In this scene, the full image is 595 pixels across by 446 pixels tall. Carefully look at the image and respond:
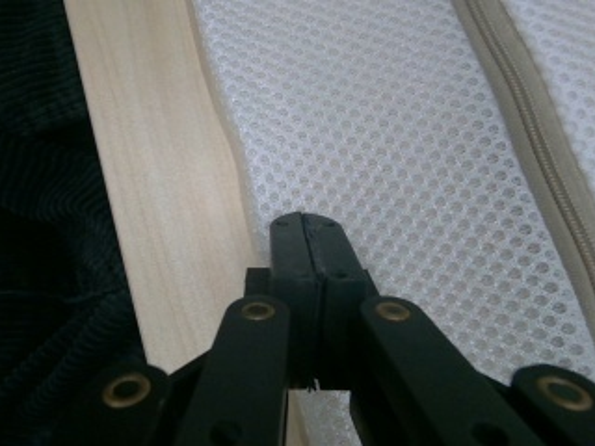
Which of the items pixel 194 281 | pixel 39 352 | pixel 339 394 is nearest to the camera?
pixel 339 394

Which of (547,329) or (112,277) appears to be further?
(112,277)

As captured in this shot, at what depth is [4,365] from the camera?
13.5cm

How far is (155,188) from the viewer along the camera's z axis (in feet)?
0.396

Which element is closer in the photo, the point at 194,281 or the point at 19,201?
the point at 194,281

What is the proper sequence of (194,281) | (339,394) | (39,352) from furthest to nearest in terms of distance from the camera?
1. (39,352)
2. (194,281)
3. (339,394)

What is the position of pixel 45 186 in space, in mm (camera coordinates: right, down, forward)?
(-88, -13, 135)

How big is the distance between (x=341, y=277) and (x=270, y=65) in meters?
0.080

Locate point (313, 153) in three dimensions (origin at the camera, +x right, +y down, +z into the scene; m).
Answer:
(0.004, -0.021, 0.120)

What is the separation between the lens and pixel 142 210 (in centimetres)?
12.0

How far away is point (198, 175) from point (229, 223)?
0.018 metres

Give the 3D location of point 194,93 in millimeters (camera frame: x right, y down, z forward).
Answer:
(-33, -41, 125)

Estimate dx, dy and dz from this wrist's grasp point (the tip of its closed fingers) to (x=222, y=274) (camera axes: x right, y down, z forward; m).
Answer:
(-0.022, 0.008, 0.003)

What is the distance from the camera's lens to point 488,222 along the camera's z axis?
113 millimetres

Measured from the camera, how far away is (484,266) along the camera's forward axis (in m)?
0.111

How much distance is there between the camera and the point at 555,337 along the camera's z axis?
0.102 m

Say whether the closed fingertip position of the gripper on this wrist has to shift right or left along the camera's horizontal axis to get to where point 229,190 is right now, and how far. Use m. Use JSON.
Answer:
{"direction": "left", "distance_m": 0.021}

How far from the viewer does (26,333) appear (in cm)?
14.0

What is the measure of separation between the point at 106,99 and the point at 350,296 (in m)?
0.103

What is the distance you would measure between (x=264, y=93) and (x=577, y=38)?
3.60 inches

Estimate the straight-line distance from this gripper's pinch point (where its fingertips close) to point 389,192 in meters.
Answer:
0.030

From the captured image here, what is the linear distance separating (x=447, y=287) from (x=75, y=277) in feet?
0.421

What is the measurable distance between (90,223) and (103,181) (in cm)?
1.7

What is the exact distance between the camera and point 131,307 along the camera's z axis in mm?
133

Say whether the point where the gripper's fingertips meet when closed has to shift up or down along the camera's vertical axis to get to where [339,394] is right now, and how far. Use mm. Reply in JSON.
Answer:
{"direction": "down", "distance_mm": 33}

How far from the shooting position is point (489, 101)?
0.120 m

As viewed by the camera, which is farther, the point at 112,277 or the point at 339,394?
the point at 112,277
